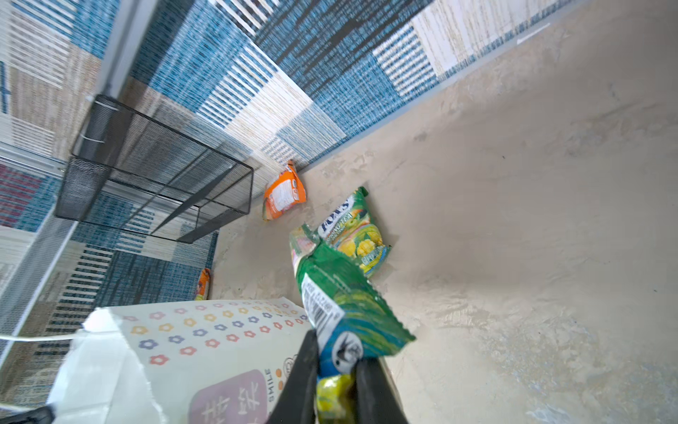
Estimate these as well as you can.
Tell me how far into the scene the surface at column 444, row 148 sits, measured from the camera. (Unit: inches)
About 14.6 inches.

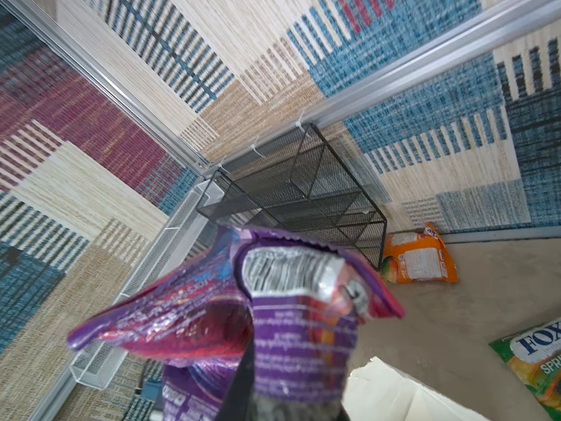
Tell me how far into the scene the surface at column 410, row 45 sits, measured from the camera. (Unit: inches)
About 13.0 inches.

